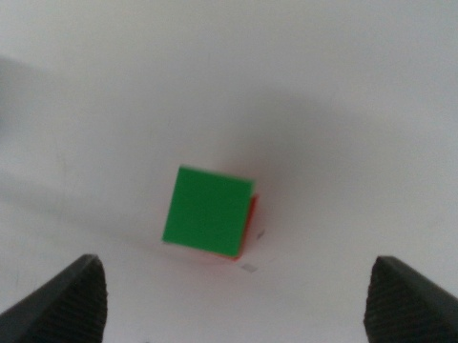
The green cube at (206, 210) lies roughly 13.9 centimetres from the fingertips.
